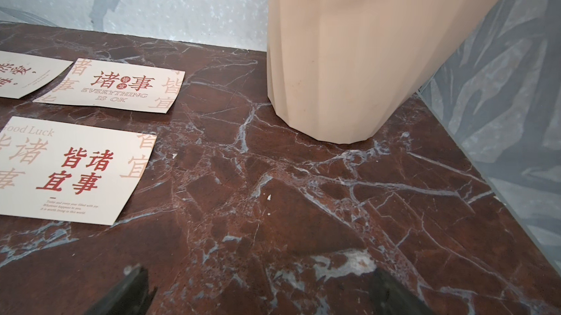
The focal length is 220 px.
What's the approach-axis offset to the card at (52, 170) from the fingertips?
In the pointing direction, the distance still to close between the jaws and the card at (52, 170) is 10.7 cm.
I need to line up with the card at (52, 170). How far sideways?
With respect to the gripper tips, the lateral displacement of the card at (52, 170) is 18.6 cm to the left.
